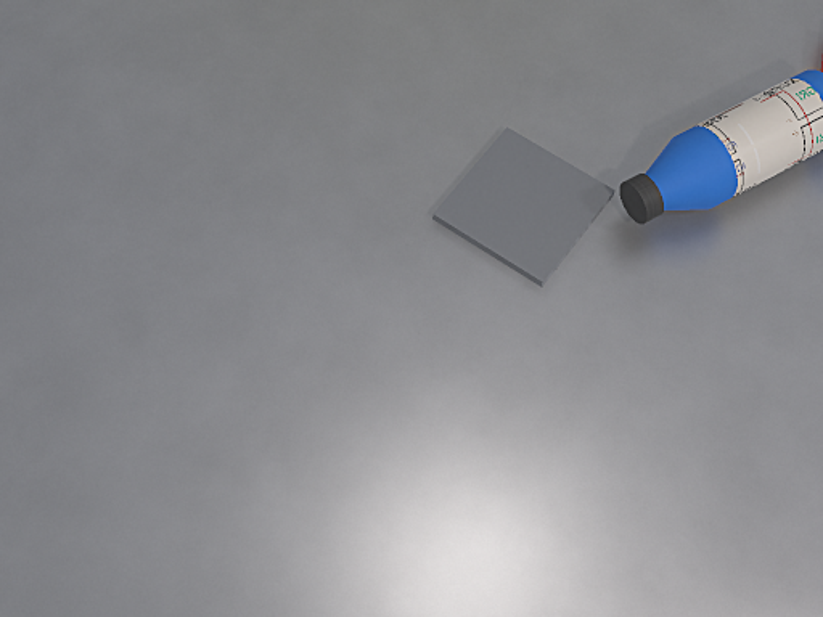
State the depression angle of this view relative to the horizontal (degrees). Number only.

62

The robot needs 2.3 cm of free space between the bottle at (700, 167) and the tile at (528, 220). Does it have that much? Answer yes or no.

no

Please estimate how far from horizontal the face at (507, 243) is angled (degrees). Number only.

0

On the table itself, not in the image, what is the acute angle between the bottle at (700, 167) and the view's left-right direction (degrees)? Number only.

30

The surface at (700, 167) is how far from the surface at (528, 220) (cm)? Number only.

11.4

